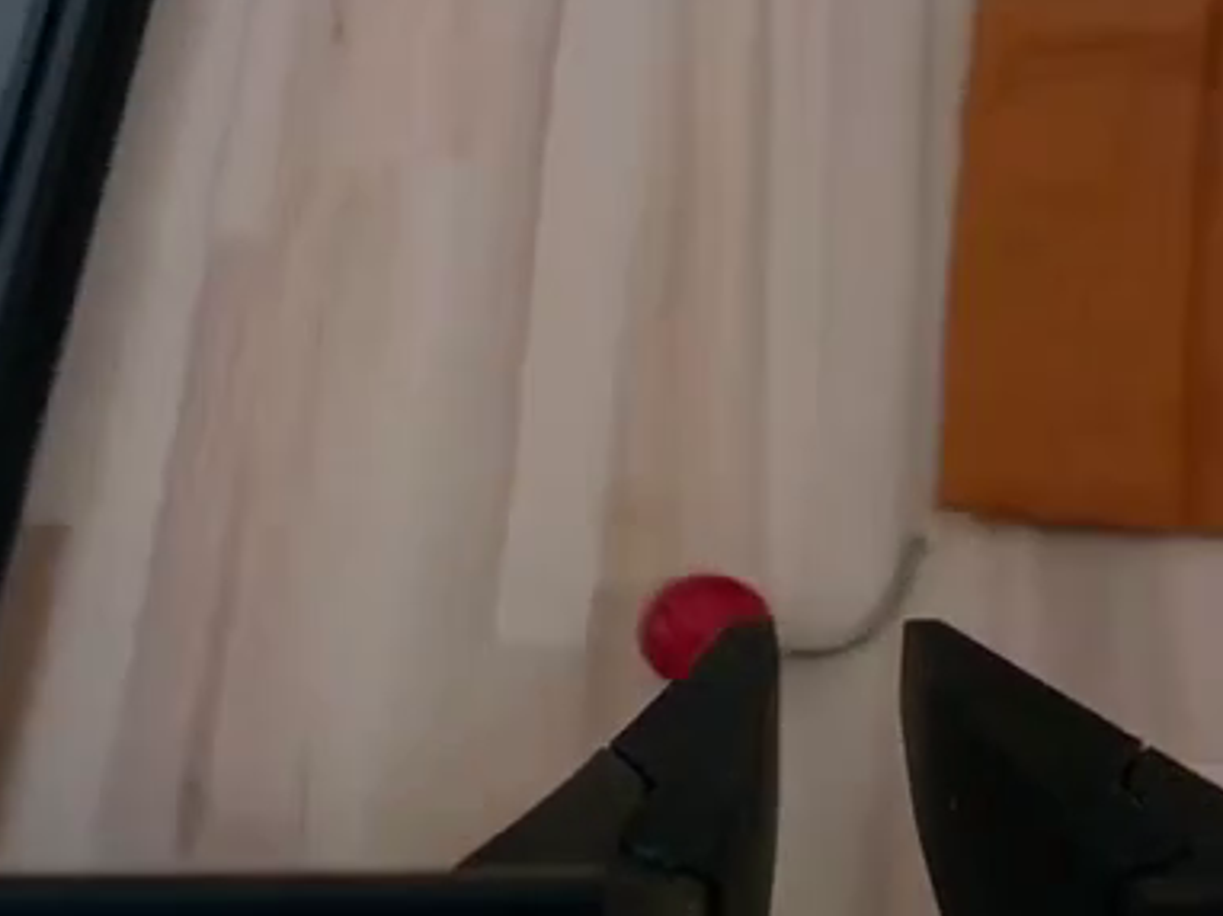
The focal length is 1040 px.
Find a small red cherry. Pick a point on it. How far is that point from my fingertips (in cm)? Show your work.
Where the fingertips would meet: pixel (843, 675), depth: about 11.0 cm
Small red cherry: pixel (699, 603), depth: about 20.2 cm
Forward = object depth - fingertip depth = 20.2 - 11.0 = 9.2 cm
Right of the fingertips: about -1.9 cm
Down from the fingertips: about 0.2 cm
Distance = sqrt(forward^2 + right^2 + down^2) = sqrt(9.2^2 + (-1.9)^2 + 0.2^2) = 9.4 cm
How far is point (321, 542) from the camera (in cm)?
24.6
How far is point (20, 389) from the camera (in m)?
0.271
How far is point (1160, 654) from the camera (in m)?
0.198
